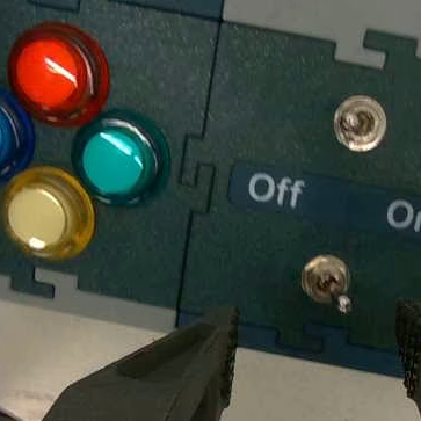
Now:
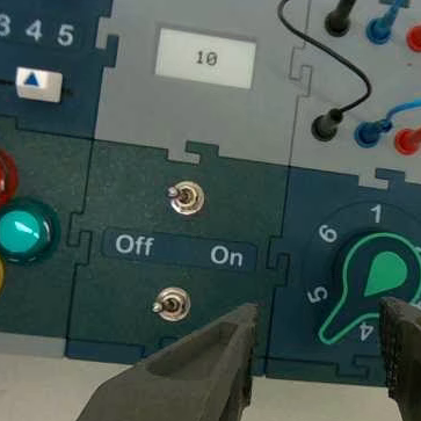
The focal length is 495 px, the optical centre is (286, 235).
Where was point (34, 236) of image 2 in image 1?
[134, 166]
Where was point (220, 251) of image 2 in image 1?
[402, 208]
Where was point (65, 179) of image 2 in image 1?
[178, 83]
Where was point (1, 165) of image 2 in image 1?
[87, 57]
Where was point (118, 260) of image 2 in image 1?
[252, 211]
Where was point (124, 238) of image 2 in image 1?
[261, 179]
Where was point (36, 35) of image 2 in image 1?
out of view
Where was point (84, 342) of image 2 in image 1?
[200, 317]
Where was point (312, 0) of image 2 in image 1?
out of view
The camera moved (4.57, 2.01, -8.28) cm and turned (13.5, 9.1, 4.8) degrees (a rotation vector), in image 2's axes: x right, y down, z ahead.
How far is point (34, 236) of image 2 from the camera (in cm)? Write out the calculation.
In image 1: (134, 166)
Lens distortion: small
With the camera's turn undone = (134, 166) rotated by (-13.5, -9.1, -4.8) degrees = (42, 300)
Shift in y = 300 - 236 = 64 px
Pixels from centre = 300 - 235 = 65 px
Depth = (focal length * move down - pixels from centre * move ahead) / shift = (495 * 2.01 - 65 * (-8.28)) / 64 = (994.95 - (-538.2)) / 64 = 1533.15 / 64 = 24.0 cm
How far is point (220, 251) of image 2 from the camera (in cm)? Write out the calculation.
In image 1: (402, 208)
Lens distortion: small
With the camera's turn undone = (402, 208) rotated by (-13.5, -9.1, -4.8) degrees = (324, 319)
Shift in x = 324 - 220 = 104 px
Pixels from centre = 324 - 286 = 38 px
Depth = (focal length * move right - pixels from centre * move ahead) / shift = (495 * 4.57 - 38 * (-8.28)) / 104 = (2262.15 - (-314.64)) / 104 = 2576.79 / 104 = 24.8 cm
